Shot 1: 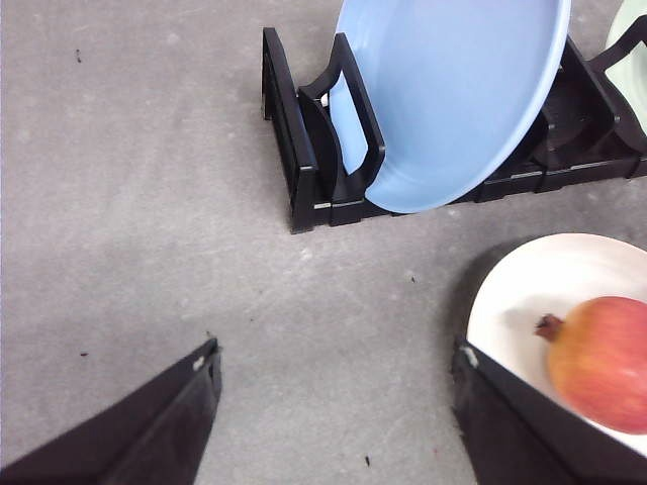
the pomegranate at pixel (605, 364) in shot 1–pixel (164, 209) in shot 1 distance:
0.30 m
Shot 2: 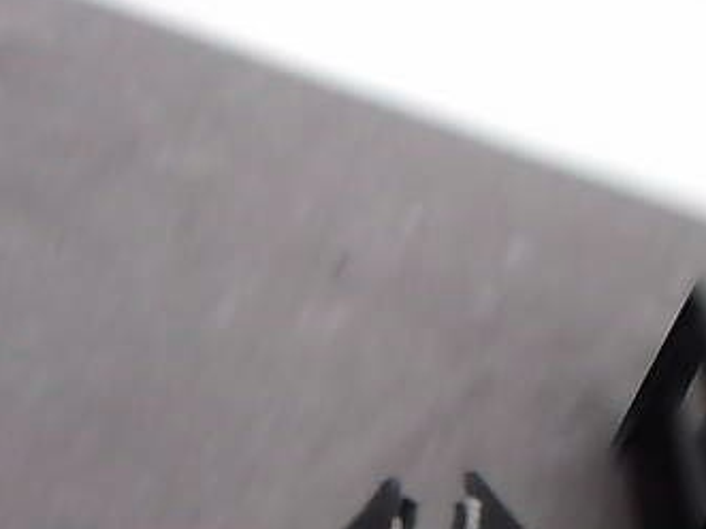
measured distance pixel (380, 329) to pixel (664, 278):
0.24 m
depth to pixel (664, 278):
0.59 m
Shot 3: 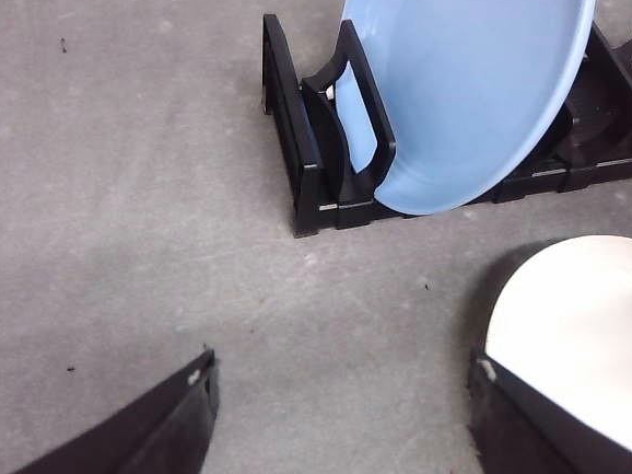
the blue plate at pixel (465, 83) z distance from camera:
0.29 m
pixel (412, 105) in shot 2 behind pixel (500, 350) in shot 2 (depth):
0.29 m
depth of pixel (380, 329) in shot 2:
0.44 m
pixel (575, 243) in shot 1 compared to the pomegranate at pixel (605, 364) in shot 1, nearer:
the pomegranate at pixel (605, 364) in shot 1
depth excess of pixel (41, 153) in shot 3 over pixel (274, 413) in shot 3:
0.07 m
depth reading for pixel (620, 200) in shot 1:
0.40 m
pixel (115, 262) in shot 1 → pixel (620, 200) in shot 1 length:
0.41 m
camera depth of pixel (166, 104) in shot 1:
0.38 m
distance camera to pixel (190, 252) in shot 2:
0.46 m
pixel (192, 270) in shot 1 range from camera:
0.32 m
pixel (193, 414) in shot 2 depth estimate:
0.35 m
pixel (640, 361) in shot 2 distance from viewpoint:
0.49 m
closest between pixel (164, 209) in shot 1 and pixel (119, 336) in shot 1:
pixel (119, 336) in shot 1
